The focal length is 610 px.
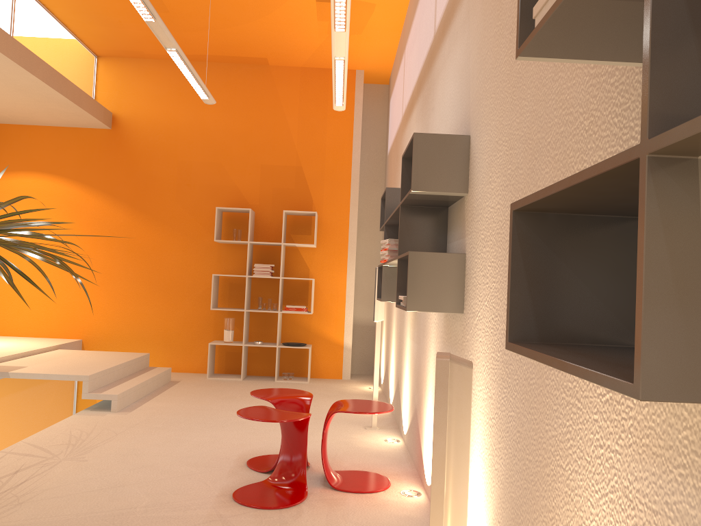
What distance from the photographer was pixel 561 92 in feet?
5.19

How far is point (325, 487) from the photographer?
3.46m

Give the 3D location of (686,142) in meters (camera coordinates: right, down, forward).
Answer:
(0.31, -0.11, 0.56)

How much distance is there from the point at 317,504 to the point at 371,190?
17.6 ft

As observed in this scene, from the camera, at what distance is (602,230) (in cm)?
109

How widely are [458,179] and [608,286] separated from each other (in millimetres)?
1644

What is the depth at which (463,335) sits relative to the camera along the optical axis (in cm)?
265

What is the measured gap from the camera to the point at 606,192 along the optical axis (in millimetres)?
857

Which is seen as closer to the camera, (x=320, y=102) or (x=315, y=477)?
(x=315, y=477)

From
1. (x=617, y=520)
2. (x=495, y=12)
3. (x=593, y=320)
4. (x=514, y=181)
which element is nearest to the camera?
(x=593, y=320)

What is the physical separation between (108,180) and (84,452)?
4.37m

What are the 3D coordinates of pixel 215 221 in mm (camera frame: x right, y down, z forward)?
(-1570, -483, 7085)

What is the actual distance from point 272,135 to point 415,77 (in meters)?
2.98

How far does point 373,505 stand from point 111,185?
570 centimetres

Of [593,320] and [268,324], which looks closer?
[593,320]

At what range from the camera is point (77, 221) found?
7.45 metres

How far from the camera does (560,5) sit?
89cm

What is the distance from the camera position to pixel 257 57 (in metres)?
7.34

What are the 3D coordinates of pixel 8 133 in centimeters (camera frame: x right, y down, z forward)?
(-421, -160, 747)

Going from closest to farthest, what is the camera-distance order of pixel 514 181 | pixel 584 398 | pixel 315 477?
pixel 584 398
pixel 514 181
pixel 315 477

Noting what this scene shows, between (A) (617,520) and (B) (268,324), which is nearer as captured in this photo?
(A) (617,520)

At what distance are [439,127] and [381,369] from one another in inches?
157

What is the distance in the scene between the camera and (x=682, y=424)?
969mm
